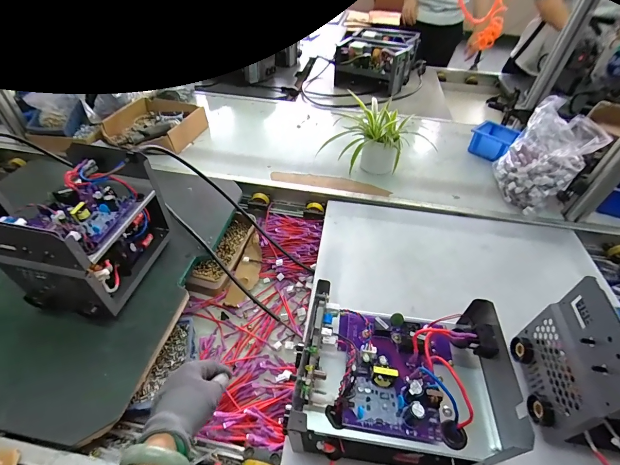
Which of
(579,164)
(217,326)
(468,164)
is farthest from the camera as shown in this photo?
(468,164)

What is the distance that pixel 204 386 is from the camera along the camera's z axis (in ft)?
1.30

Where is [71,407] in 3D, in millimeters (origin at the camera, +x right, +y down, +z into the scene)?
(-334, 246, 435)

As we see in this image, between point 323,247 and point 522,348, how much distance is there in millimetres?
387

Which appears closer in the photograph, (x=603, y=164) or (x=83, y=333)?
(x=83, y=333)

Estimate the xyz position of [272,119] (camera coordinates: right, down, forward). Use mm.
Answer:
(-137, -408, 1119)

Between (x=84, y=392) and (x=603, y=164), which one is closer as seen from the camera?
(x=84, y=392)

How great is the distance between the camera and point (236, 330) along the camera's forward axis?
0.61m

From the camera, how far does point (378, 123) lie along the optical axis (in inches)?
32.16

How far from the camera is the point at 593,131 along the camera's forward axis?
648 mm

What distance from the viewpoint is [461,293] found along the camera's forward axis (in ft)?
1.98

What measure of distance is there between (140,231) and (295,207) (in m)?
0.39

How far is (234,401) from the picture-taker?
1.650 ft

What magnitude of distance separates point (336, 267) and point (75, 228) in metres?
0.44

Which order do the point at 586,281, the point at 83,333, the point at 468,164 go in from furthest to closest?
the point at 468,164 → the point at 83,333 → the point at 586,281

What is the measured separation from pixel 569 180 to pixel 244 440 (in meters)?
0.86

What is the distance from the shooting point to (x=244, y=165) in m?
0.88

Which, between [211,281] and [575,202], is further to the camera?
[575,202]

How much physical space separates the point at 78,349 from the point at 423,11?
2143 mm

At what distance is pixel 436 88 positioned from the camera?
1345mm

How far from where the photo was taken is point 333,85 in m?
1.32

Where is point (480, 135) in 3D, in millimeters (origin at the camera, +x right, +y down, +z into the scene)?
(508, -290, 923)

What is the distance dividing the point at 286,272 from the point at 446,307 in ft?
1.09
